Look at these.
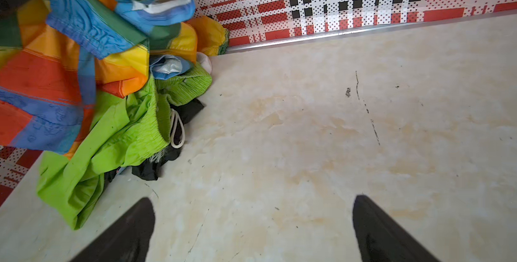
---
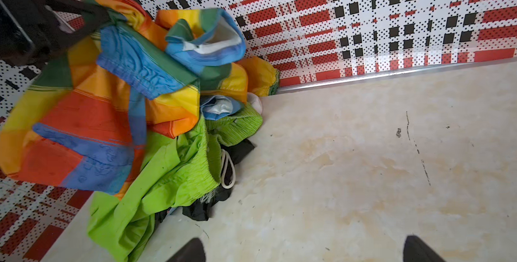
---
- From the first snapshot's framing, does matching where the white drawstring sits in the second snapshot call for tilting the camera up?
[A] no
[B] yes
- B
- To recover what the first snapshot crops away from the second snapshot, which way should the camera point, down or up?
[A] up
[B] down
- A
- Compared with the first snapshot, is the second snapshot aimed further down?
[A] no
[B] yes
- A
